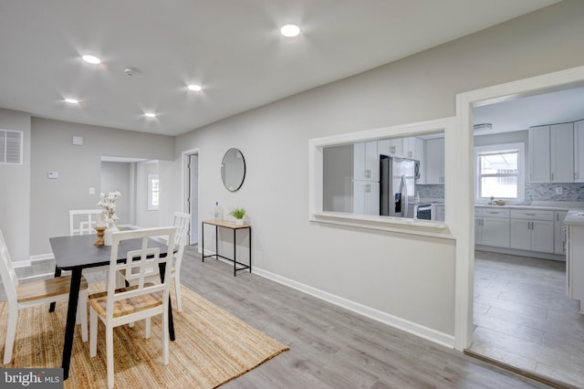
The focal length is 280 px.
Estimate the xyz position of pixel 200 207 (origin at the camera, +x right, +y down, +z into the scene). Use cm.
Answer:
(-179, 26, 552)

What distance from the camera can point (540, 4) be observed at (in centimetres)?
180

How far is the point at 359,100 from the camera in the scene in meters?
2.88

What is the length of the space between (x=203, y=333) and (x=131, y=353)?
1.77ft

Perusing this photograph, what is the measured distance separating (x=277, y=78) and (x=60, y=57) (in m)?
2.00

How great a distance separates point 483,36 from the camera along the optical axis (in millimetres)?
2094

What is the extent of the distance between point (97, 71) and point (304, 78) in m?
2.12

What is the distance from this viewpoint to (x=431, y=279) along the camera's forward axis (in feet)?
7.86

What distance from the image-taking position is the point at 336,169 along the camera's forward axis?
163 inches

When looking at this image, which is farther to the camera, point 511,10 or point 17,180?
point 17,180

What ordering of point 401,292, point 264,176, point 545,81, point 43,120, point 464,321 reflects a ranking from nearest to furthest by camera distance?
point 545,81
point 464,321
point 401,292
point 264,176
point 43,120

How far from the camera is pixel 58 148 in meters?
4.99

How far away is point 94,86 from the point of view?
129 inches

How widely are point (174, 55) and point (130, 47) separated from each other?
350 mm

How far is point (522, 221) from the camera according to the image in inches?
201

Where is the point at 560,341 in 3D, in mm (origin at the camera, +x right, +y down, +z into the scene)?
(2226, 1220, 2336)

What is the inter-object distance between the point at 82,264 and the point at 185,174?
4330 millimetres

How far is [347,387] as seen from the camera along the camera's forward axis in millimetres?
1809

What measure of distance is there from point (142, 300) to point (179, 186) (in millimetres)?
4428

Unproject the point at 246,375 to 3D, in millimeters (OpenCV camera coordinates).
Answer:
(-309, 1237, 1927)

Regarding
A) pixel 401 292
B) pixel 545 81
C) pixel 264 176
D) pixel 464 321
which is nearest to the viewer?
pixel 545 81

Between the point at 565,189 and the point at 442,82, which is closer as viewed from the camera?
the point at 442,82

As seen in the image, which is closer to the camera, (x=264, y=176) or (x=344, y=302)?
(x=344, y=302)
